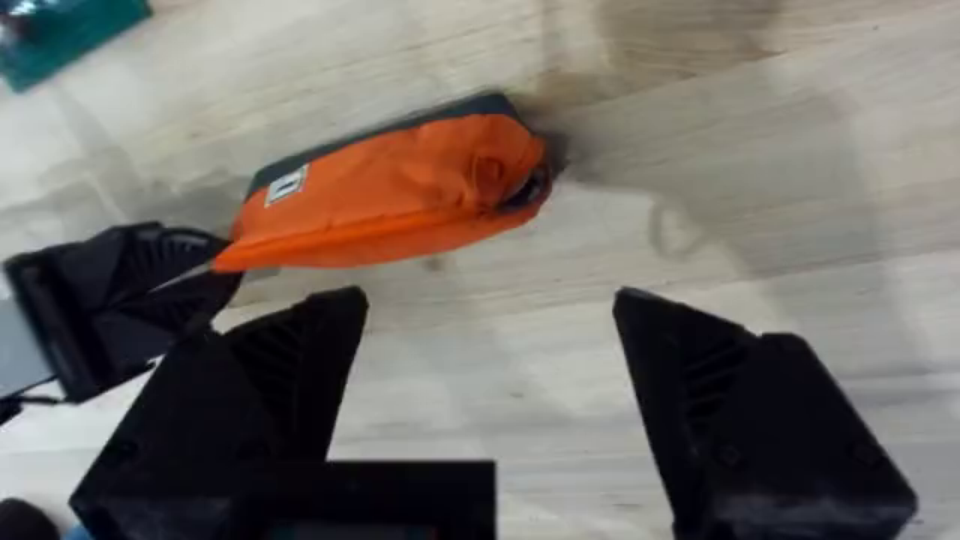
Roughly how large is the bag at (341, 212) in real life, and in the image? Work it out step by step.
Actual size ≈ 21.2 cm
Edge pixels: (218, 253), (546, 145)
Size in the image = √((546 - 218)² + (253 - 145)²) = 345 px
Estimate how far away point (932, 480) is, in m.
0.388
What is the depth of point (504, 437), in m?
0.472
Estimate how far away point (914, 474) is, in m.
0.389
